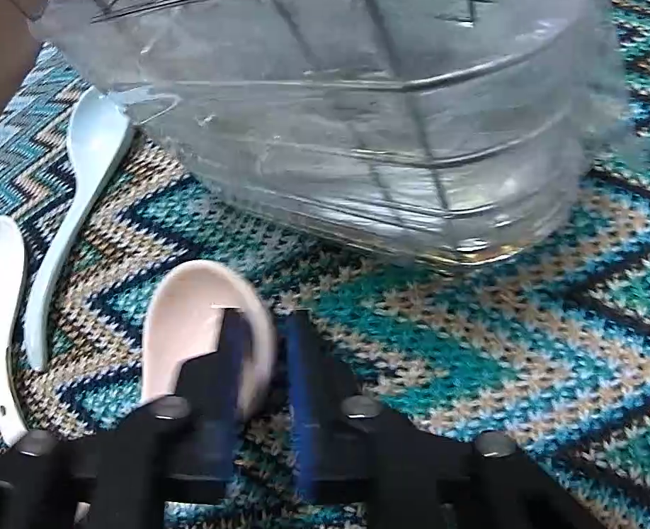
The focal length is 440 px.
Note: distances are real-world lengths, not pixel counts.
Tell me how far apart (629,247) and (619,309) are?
19 millimetres

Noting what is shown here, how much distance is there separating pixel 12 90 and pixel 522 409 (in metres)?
0.542

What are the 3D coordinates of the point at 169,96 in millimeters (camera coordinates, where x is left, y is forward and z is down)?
(34, 87, -37)

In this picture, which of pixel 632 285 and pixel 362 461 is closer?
pixel 362 461

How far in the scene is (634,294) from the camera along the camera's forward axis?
0.324 feet

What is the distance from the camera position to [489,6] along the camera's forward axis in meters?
0.048

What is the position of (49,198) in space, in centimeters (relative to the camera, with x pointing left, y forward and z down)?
(15.9, 21.5, -3.5)

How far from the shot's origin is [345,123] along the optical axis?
7.3cm

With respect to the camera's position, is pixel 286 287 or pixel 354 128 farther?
pixel 286 287

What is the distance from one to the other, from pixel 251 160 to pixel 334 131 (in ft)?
0.107

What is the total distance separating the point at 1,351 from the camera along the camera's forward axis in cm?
16.0

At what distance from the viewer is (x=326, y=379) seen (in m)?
0.092

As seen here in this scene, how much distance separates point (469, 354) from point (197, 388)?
0.227 ft

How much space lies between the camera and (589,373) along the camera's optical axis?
0.097 meters

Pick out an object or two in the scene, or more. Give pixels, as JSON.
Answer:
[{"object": "wire utensil basket", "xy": [326, 26]}]

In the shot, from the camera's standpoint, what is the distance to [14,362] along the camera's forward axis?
16.9cm

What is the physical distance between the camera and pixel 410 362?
0.117 meters
